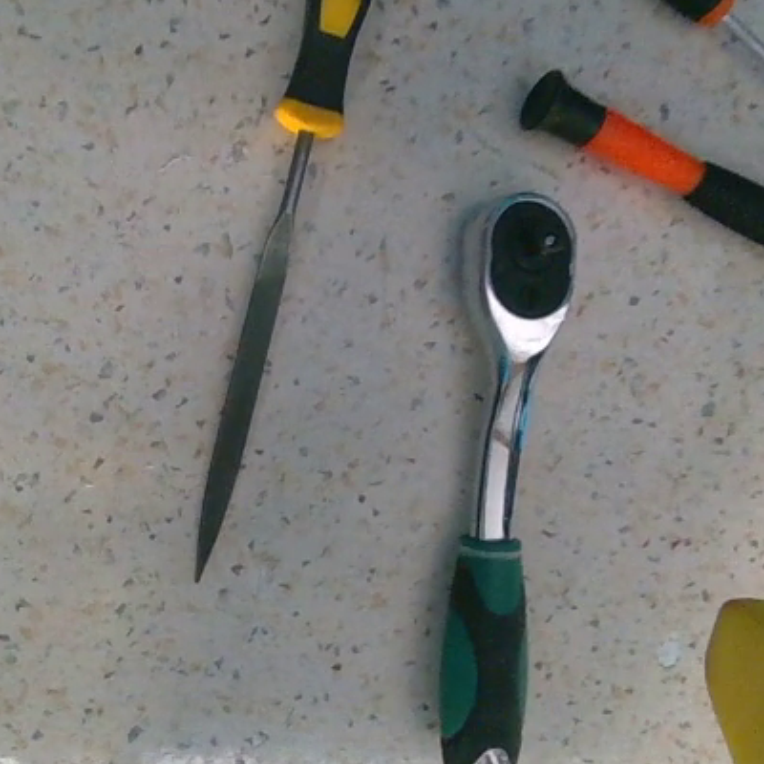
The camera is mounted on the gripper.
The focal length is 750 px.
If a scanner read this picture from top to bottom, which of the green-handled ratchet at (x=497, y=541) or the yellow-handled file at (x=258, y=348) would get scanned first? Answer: the yellow-handled file
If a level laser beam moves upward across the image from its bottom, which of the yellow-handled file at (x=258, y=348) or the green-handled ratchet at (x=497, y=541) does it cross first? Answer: the green-handled ratchet
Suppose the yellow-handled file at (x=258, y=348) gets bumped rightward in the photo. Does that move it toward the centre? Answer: yes
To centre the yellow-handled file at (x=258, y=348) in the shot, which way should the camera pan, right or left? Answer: left
